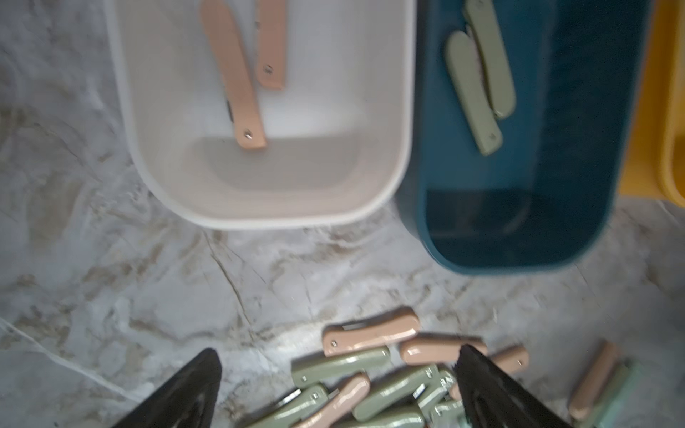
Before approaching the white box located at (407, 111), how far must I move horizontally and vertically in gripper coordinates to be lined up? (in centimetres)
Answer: It's 4.3 cm to the right and 7.8 cm up.
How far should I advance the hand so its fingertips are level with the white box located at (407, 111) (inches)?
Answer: About 3.9 in, forward only.
